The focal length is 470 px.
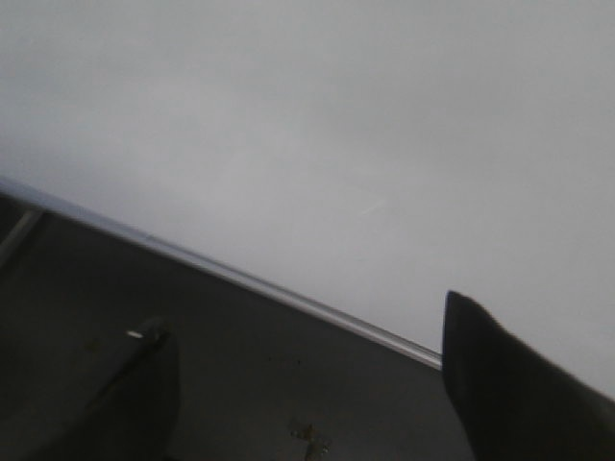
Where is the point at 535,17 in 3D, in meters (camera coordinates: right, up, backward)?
(0.134, 0.117, -0.278)

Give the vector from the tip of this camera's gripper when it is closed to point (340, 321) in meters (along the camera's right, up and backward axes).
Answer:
(0.031, -0.065, -0.335)

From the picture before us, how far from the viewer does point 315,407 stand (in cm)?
103.8

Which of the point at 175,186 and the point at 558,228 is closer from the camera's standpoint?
the point at 558,228

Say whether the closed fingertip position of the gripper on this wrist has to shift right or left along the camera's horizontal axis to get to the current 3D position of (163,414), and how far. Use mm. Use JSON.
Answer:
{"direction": "left", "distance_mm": 33}

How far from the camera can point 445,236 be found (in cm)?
36.5

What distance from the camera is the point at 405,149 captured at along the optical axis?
0.343m

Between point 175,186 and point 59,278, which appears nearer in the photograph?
point 175,186

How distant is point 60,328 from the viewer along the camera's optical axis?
1114 mm

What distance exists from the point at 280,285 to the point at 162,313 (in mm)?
761

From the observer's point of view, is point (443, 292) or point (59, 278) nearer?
point (443, 292)

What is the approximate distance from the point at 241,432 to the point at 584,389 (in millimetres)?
1045

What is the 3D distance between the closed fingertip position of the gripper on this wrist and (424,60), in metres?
0.248

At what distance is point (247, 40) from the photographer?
34.6 cm

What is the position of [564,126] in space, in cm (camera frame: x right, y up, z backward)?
(16.3, 5.8, -29.9)

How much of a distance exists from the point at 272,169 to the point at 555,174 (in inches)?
8.19

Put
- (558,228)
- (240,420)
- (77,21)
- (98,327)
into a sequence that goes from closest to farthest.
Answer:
(558,228) < (77,21) < (240,420) < (98,327)

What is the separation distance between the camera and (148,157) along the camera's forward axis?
1.426 feet

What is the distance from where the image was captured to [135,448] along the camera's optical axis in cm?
9.0

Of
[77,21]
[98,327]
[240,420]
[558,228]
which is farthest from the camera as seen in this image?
[98,327]

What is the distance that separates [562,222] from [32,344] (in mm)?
1146

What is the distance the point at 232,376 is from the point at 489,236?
2.780 ft

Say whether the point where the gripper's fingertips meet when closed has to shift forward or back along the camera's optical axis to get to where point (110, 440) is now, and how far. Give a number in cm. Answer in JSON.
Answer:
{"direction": "back", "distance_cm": 3.7}

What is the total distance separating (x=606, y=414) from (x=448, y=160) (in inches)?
11.07

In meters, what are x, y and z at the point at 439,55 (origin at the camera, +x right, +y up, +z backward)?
(0.087, 0.105, -0.306)

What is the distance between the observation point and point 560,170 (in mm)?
311

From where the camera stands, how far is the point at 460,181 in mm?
339
